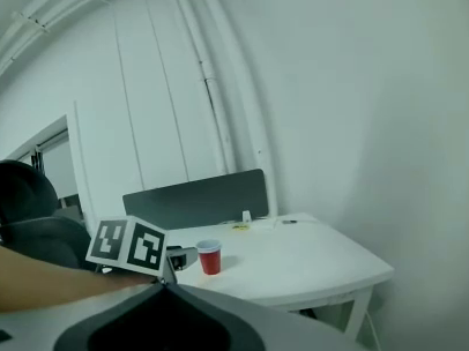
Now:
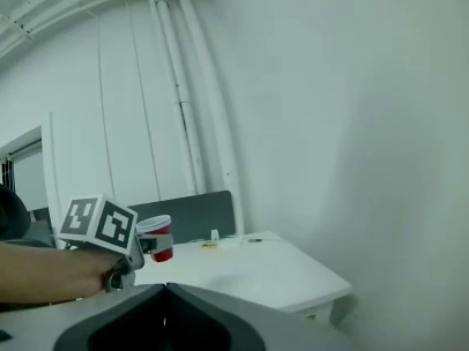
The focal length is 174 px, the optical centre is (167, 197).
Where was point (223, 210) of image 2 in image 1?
[255, 190]
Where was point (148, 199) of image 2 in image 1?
[176, 180]
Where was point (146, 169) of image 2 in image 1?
[173, 150]
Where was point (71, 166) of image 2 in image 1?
[98, 152]
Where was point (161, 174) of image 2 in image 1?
[188, 155]
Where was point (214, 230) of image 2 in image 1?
[245, 211]
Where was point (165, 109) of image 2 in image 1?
[190, 87]
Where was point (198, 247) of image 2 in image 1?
[228, 229]
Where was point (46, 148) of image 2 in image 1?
[73, 136]
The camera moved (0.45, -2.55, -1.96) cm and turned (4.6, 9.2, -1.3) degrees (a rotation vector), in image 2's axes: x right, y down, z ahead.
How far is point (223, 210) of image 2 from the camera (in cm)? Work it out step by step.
Match in image 1: (255, 190)
Lens distortion: too large to triangulate
Depth: about 89.0 cm
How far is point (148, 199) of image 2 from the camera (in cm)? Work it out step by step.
Match in image 1: (176, 180)
Lens distortion: small
Without the rotation = (176, 180) rotated by (-4.6, -9.2, 1.3) degrees = (148, 194)
Shift in y = 194 - 199 = -5 px, too small to triangulate
Depth: about 109.7 cm
